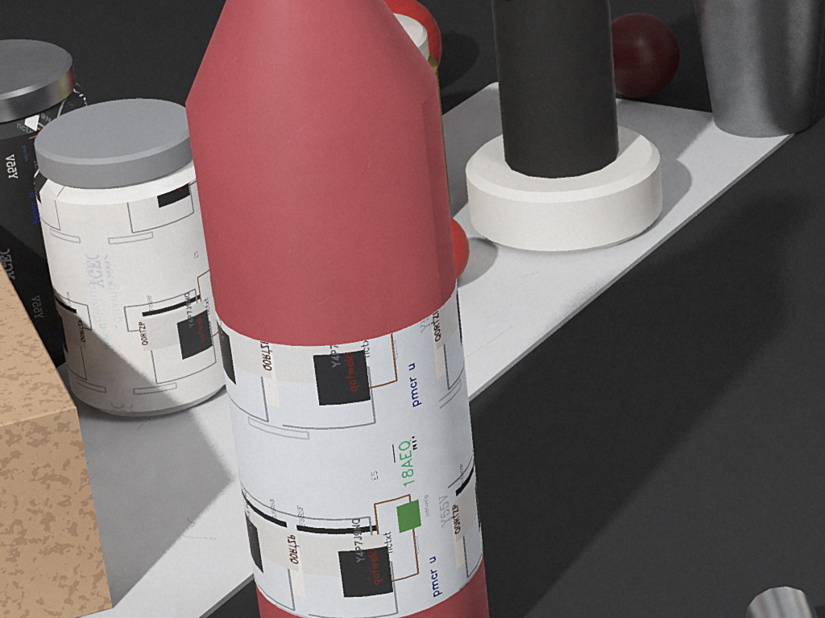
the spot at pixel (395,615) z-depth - 89.1 cm
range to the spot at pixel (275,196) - 81.7 cm
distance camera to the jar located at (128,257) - 108.6 cm
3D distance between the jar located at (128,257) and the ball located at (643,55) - 42.0 cm
